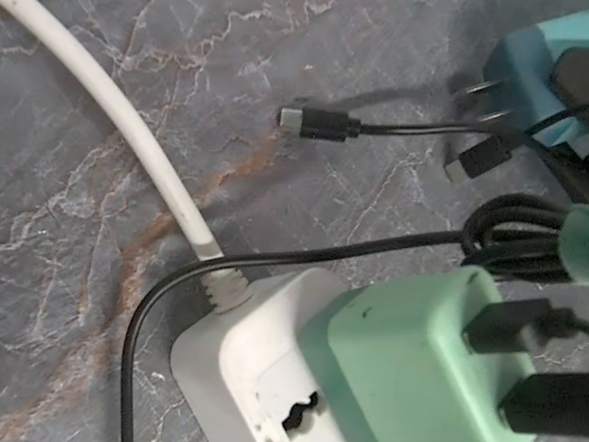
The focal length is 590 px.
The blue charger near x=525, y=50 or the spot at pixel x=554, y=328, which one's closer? spot at pixel x=554, y=328
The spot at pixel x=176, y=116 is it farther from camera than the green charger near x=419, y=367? yes
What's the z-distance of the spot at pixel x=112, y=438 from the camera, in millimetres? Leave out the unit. 157
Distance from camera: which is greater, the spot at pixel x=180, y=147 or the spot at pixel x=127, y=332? spot at pixel x=180, y=147
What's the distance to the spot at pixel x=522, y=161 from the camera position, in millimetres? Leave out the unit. 289
